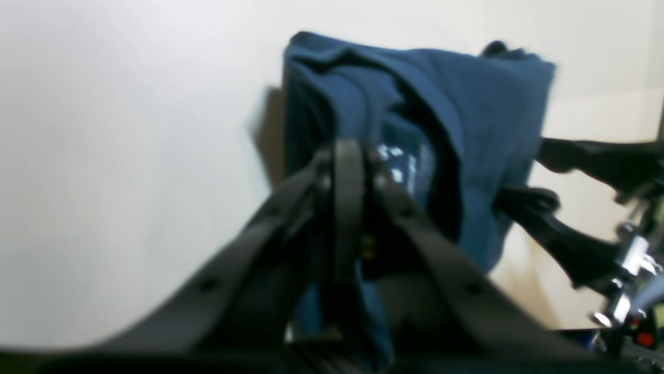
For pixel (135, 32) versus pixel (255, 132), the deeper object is pixel (255, 132).
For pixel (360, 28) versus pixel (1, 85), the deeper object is pixel (360, 28).
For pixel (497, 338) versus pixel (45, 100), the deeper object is pixel (45, 100).
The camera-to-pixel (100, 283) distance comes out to 6.3 inches.
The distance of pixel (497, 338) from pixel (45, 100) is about 7.2 inches.
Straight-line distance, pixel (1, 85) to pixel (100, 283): 3.7 inches.
